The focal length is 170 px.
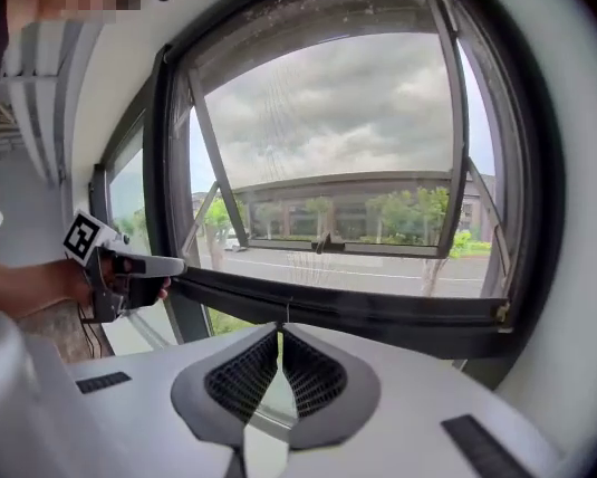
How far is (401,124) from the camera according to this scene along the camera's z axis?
374mm

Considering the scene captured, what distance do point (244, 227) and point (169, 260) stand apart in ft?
1.715

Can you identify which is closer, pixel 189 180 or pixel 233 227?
pixel 189 180

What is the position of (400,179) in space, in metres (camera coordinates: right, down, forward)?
(0.297, -0.172, 0.444)

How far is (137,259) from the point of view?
0.170m

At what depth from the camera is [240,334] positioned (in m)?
0.085

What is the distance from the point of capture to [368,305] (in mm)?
274

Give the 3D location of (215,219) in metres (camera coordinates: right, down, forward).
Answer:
(-0.338, -0.082, 0.638)

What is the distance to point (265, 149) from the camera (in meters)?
0.527

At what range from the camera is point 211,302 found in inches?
16.13

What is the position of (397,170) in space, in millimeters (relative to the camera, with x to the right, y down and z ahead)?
(287, -195, 435)

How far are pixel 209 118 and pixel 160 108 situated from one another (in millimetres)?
188

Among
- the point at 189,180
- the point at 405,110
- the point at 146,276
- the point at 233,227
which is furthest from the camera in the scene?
the point at 233,227

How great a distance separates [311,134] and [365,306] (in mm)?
475

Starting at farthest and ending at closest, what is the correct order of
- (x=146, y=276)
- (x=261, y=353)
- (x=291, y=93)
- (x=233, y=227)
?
(x=233, y=227) → (x=291, y=93) → (x=146, y=276) → (x=261, y=353)

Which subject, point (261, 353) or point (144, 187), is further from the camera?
point (144, 187)

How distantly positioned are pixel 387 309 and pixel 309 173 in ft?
1.442

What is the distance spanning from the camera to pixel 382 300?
0.880 ft

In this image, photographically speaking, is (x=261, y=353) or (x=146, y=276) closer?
(x=261, y=353)

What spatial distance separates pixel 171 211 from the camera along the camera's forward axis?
1.419ft

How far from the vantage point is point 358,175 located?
0.481 meters

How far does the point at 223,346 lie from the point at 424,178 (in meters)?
0.575

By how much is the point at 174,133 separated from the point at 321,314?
0.659 m
